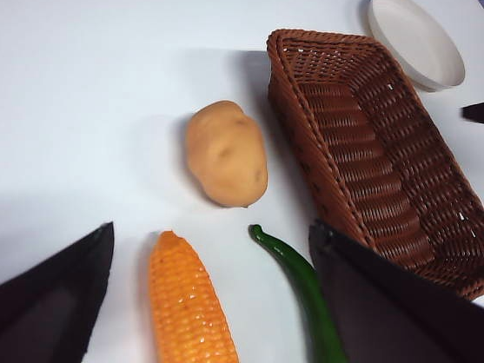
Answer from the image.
Query: If I'm the end effector, what's the offset to the corn at (188,302) from my fingertips in millimeters? No need to be exact.
Result: 15 left, 104 down and 87 forward
